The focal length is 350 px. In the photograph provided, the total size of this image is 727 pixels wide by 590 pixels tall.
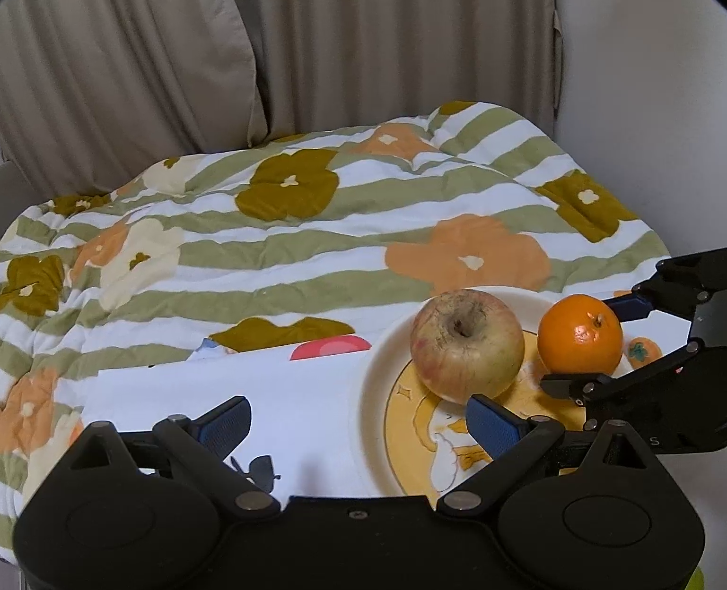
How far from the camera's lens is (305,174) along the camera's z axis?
2.582 feet

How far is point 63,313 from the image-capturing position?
0.62m

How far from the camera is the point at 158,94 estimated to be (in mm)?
893

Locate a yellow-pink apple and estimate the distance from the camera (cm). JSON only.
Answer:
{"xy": [466, 344], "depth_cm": 19.3}

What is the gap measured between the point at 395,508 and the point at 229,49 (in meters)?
1.06

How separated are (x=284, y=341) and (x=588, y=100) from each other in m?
1.18

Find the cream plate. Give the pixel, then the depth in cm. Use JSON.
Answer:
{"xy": [378, 370], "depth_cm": 22.8}

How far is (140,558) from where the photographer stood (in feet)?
0.12

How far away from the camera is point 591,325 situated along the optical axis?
0.589ft

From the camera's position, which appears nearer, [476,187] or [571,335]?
[571,335]

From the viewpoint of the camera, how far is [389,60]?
0.97 meters

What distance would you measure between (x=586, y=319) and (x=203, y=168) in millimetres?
1045

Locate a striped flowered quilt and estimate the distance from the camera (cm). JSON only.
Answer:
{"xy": [316, 237], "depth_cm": 67.6}

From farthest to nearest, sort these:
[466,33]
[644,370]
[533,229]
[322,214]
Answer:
[466,33]
[322,214]
[533,229]
[644,370]

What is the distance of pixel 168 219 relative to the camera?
776 millimetres

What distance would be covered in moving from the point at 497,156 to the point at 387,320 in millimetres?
604

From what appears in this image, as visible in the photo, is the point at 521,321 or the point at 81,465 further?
the point at 521,321

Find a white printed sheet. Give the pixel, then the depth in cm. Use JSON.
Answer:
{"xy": [231, 384], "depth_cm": 26.5}

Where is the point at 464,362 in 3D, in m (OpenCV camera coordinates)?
(0.056, 0.037, 0.188)

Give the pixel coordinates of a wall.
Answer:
[647,110]

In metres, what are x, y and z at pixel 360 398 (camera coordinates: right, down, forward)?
(-0.002, 0.063, 0.208)

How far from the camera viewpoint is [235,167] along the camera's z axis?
0.90 m

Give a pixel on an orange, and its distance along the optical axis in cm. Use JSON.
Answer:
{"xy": [580, 334], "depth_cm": 18.1}
